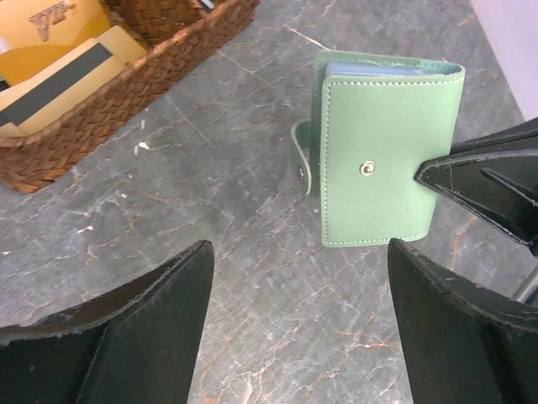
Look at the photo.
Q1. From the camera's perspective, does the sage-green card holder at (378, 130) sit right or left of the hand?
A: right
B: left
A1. A

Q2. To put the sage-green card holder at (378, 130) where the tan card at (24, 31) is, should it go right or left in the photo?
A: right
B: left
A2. B

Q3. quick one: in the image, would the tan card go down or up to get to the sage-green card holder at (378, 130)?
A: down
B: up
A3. A

